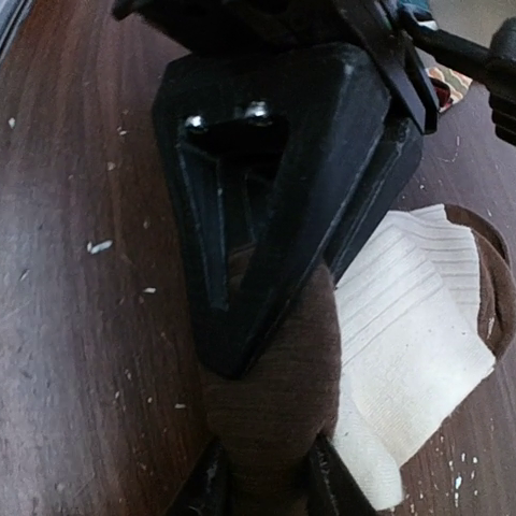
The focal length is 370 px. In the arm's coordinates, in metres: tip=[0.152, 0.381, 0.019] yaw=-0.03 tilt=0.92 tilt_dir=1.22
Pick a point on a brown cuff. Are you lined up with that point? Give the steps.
Brown cuff: pixel (500, 291)
Where the gripper would land if it went straight down: (267, 452)
Offset right in the picture ≈ 0.138 m
Offset up in the picture ≈ 0.063 m
Picture right, in the arm's axes = (cos(yaw), sin(yaw)) = (cos(-0.03), sin(-0.03)) = (1.000, -0.030)
Picture up, in the arm's axes = (-sin(yaw), cos(yaw)) = (0.030, 1.000)
Move = offset right × picture right + offset up × picture up = 0.138 × (1.000, -0.030) + 0.063 × (0.030, 1.000) = (0.140, 0.059) m
Goal = tip + move = (0.152, 0.381) + (0.140, 0.059) = (0.292, 0.440) m
Distance to move = √(0.140² + 0.059²) = 0.152 m
Lined up (within 0.02 m)? 0.152 ≥ 0.02, so no
